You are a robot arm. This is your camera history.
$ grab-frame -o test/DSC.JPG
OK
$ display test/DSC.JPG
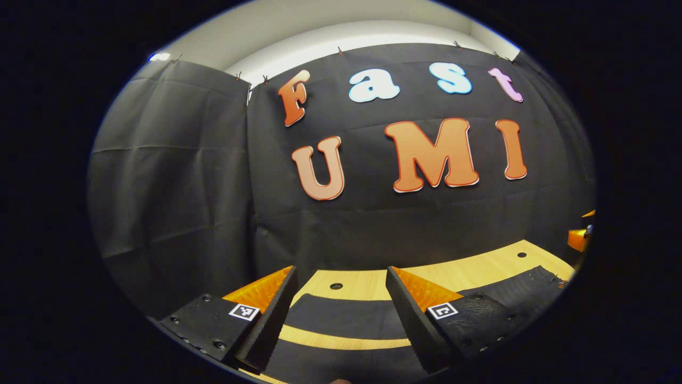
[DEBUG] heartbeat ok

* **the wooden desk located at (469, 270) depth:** 45.6 centimetres
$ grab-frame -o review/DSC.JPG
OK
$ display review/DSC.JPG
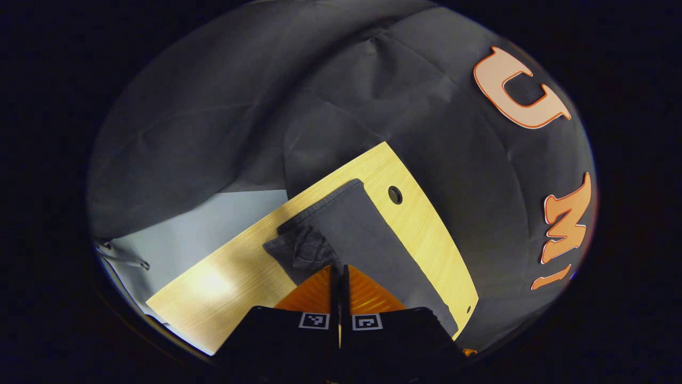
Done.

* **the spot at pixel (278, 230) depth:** 25.1 centimetres
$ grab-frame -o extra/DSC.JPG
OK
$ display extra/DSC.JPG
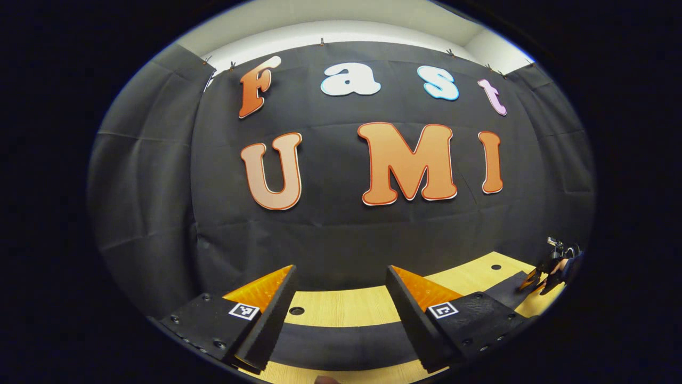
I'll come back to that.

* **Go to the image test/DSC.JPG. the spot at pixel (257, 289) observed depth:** 8.9 centimetres
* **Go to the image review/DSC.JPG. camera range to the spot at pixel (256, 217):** 100.6 centimetres
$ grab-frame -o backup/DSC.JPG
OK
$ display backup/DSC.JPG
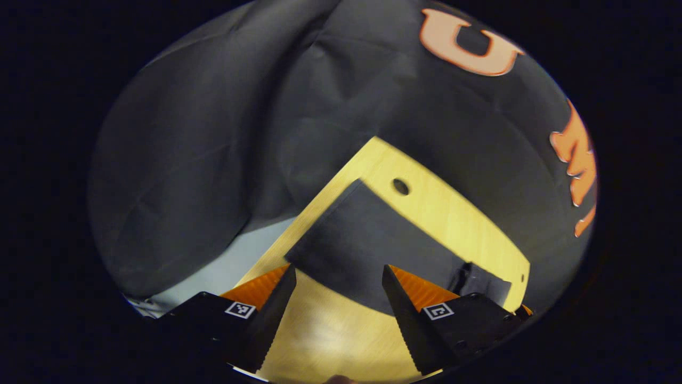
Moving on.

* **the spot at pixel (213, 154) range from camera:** 35.7 centimetres
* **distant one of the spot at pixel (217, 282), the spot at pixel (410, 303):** the spot at pixel (217, 282)
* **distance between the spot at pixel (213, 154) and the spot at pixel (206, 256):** 69.4 centimetres
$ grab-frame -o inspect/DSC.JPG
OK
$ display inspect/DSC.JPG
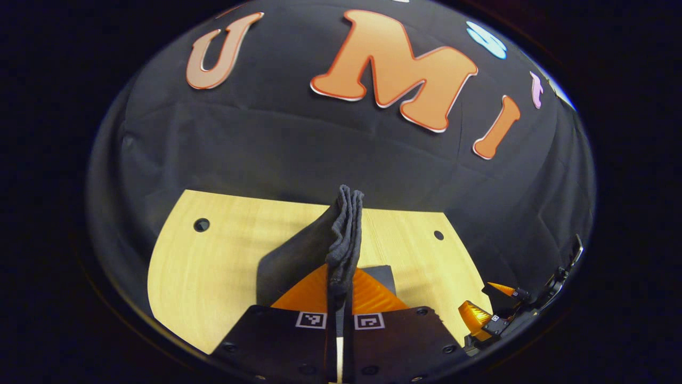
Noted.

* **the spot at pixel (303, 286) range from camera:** 10.3 centimetres
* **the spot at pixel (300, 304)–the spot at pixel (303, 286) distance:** 2.3 centimetres
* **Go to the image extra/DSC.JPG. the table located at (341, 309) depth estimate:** 46.9 centimetres
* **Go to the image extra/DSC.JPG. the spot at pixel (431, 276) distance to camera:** 56.7 centimetres
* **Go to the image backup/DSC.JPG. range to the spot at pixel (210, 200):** 45.9 centimetres
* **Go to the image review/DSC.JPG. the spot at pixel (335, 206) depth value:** 33.2 centimetres
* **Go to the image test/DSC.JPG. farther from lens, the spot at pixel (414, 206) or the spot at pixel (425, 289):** the spot at pixel (414, 206)
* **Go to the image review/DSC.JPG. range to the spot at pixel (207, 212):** 81.8 centimetres
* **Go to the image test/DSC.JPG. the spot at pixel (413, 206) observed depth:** 62.6 centimetres
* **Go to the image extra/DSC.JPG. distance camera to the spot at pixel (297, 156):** 57.6 centimetres
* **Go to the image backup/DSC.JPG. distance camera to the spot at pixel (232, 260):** 81.5 centimetres
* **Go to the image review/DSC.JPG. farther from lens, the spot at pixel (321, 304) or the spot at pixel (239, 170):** the spot at pixel (239, 170)
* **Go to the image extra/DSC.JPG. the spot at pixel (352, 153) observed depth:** 55.6 centimetres
